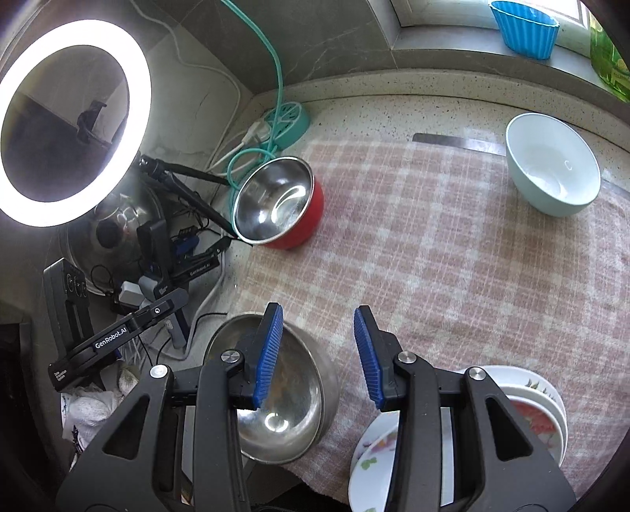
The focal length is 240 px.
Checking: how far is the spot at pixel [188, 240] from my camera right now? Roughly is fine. 447mm
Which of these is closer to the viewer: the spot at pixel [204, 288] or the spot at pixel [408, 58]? the spot at pixel [408, 58]
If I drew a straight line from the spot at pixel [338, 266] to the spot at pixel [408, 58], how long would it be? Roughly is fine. 334mm
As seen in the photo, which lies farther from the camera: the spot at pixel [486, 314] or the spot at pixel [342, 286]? the spot at pixel [342, 286]
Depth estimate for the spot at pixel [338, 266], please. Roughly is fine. 256mm
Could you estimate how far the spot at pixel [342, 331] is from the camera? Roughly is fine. 231mm
